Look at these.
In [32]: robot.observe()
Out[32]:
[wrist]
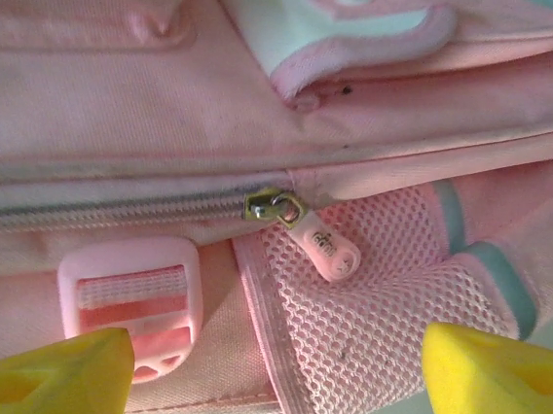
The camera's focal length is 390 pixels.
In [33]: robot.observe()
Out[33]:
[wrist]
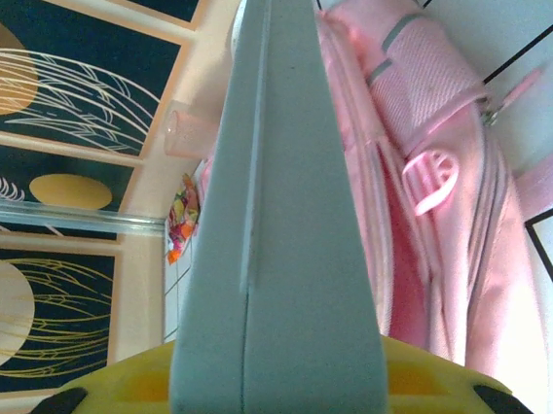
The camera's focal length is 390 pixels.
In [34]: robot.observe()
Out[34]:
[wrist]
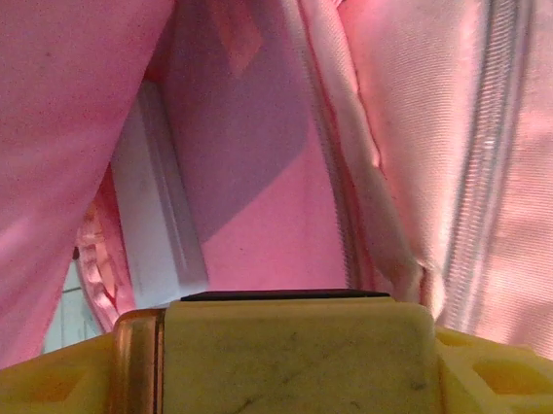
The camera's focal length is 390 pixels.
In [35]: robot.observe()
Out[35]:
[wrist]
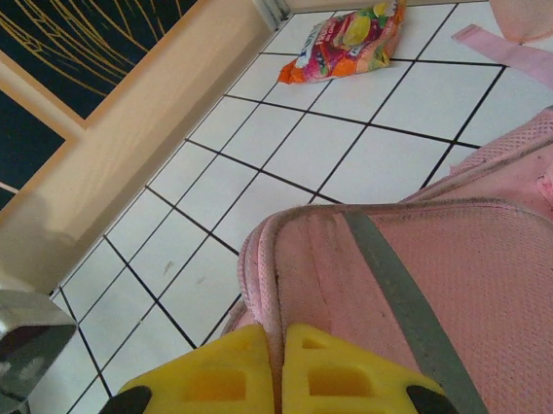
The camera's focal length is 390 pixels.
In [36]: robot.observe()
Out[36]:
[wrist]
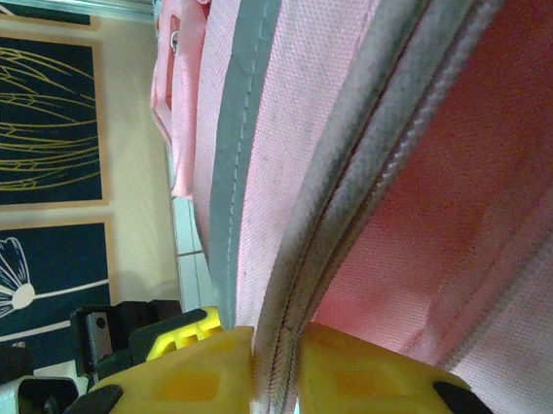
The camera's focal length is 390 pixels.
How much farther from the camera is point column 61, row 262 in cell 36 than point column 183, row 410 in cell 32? 21.6 in.
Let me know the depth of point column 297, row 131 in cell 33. ~3.3 in.
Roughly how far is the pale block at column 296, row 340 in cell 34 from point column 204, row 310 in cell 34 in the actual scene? ~0.7 in.
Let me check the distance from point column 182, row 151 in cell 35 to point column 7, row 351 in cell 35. ~19.5 in.
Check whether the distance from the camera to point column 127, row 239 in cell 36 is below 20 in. No.
